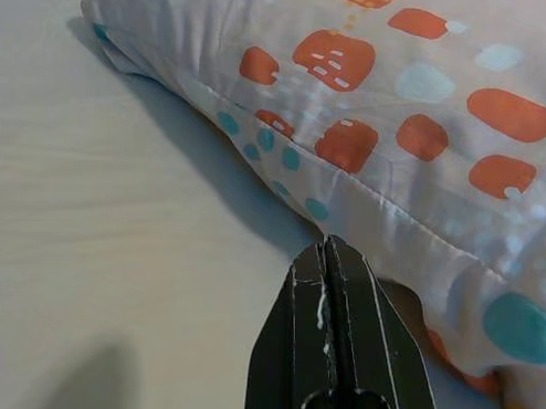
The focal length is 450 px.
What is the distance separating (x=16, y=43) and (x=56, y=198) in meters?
0.15

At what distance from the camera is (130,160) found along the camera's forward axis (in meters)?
0.27

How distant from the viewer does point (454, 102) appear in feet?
0.63

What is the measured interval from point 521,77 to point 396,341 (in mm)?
159

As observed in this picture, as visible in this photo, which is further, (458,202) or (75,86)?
(75,86)

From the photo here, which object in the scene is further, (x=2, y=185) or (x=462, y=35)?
(x=2, y=185)

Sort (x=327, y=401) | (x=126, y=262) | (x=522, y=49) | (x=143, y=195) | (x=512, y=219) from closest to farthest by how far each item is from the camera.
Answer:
(x=327, y=401) < (x=512, y=219) < (x=522, y=49) < (x=126, y=262) < (x=143, y=195)

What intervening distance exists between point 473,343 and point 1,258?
0.20m

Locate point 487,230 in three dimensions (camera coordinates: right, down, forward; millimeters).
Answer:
(81, 10, 168)

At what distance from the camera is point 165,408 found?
0.18 m

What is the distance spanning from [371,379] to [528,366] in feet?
0.39

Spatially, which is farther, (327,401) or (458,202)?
(458,202)

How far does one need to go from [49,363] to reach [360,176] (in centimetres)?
14.8

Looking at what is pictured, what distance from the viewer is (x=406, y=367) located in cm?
7.1

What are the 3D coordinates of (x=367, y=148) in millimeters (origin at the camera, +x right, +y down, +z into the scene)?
(42, -25, 201)

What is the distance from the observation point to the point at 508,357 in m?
0.16

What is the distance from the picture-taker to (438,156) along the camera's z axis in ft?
0.61

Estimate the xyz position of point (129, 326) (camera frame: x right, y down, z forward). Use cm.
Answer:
(-6.3, 5.3, 20.4)

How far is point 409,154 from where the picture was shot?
19.2 cm

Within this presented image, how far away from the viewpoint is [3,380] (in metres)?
0.18

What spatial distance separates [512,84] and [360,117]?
6.5 cm

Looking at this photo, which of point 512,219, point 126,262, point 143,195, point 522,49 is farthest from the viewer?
point 143,195

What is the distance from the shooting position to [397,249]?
18.9cm
